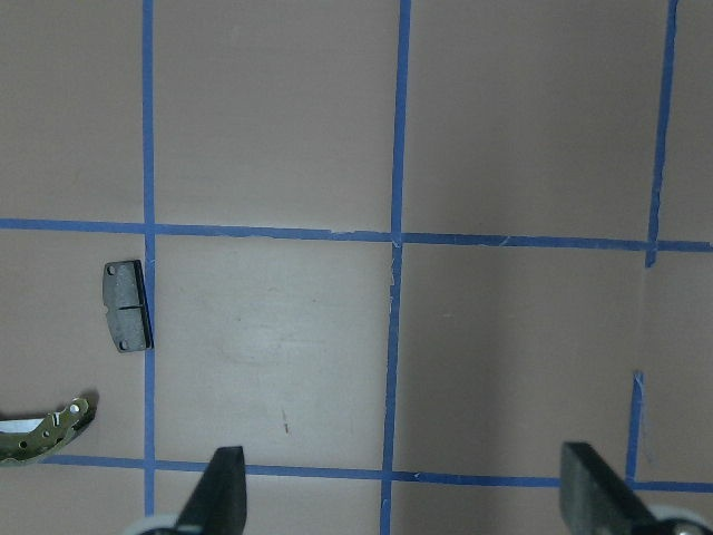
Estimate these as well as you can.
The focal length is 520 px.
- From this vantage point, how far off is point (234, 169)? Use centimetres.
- 49.2 cm
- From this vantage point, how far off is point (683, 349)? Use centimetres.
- 49.9 cm
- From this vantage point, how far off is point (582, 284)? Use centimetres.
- 49.5 cm
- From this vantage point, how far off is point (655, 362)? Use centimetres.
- 50.0 cm
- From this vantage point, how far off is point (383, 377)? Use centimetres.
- 50.7 cm
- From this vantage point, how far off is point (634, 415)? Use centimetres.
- 50.6 cm
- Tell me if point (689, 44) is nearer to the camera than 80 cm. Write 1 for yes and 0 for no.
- 1
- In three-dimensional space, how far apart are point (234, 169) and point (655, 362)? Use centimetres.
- 44.8 cm
